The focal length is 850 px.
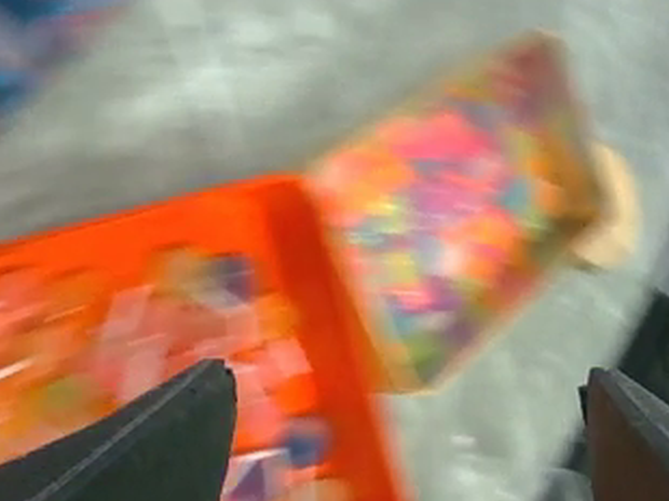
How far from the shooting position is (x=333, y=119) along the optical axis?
418mm

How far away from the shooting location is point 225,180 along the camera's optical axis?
0.379 m

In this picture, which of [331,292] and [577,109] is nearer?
[331,292]

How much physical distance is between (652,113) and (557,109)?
14.5 centimetres

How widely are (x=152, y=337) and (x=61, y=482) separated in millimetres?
256

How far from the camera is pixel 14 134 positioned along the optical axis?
0.327 meters

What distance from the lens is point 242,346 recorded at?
14.52 inches

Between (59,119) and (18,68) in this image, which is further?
(59,119)

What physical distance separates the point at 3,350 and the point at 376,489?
16.2cm

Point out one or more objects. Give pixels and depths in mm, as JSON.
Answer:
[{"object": "orange tray", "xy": [372, 495], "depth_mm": 373}, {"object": "pastel candies", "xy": [456, 201], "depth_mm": 447}]

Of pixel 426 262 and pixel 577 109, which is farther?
pixel 577 109

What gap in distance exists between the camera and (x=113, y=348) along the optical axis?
336 mm

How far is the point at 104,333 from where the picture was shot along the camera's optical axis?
0.336m

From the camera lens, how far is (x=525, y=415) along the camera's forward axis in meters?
0.492

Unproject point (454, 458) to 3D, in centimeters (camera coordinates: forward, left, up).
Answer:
(45.4, -6.6, -11.4)

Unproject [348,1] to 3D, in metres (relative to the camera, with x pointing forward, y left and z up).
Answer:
(0.429, -0.008, 0.124)

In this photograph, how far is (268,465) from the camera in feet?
1.217

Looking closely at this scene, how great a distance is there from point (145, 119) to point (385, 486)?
184 millimetres
